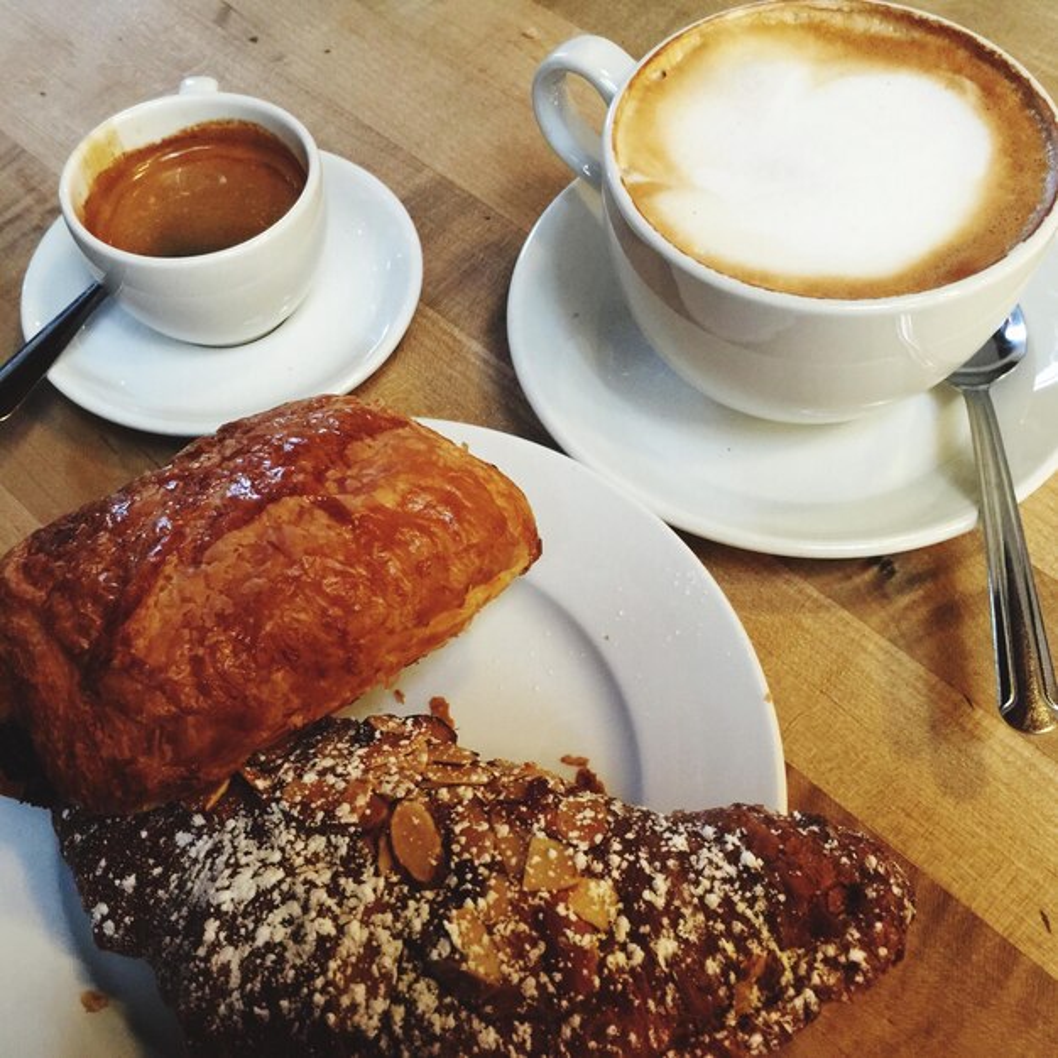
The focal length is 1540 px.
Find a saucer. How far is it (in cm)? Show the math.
Location: (266, 364)
Edge pixels: (49, 377), (421, 272)
Span in pixels = sqrt((421 - 49)^2 + (377 - 272)^2) = 387 px
Actual span ≈ 11.7 cm
Depth = focal length * actual span / span in pixels = 1540 * 11.7 / 387 = 46.6 cm
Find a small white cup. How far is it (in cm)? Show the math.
Location: (205, 278)
Edge pixels: (124, 112), (272, 328)
Span in pixels = sqrt((272 - 124)^2 + (328 - 112)^2) = 262 px
Actual span ≈ 7.6 cm
Depth = focal length * actual span / span in pixels = 1540 * 7.6 / 262 = 44.7 cm
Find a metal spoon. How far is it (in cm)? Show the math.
Location: (1009, 545)
Edge pixels: (992, 335), (1030, 730)
Span in pixels = sqrt((1030 - 992)^2 + (730 - 335)^2) = 397 px
Actual span ≈ 10.2 cm
Depth = focal length * actual span / span in pixels = 1540 * 10.2 / 397 = 39.6 cm
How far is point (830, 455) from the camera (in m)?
0.43
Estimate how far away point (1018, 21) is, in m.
0.54
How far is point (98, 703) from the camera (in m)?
0.35
